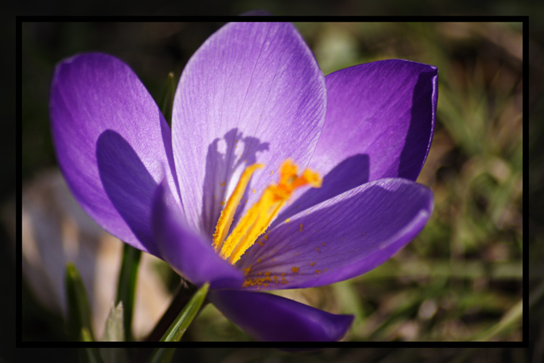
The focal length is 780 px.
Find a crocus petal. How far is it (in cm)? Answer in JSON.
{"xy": [243, 114], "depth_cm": 12.2}
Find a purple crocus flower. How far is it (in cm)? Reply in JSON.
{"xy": [251, 169], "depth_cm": 11.6}
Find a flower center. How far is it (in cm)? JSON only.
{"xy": [258, 209], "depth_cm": 11.5}
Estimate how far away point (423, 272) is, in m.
0.17
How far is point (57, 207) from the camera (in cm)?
16.9
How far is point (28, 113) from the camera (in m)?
0.18
